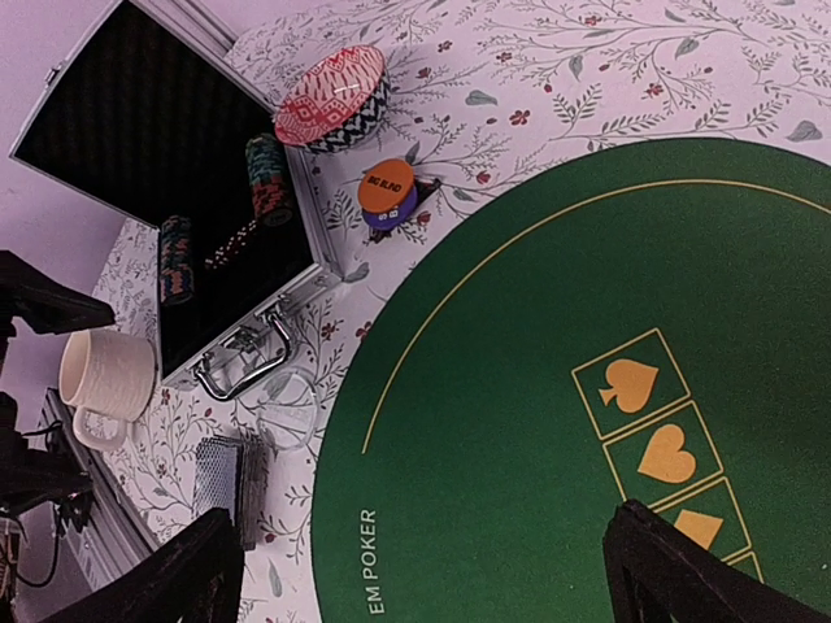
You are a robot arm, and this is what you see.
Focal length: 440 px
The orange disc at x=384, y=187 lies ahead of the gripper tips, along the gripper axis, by 11in.
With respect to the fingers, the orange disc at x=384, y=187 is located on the left.
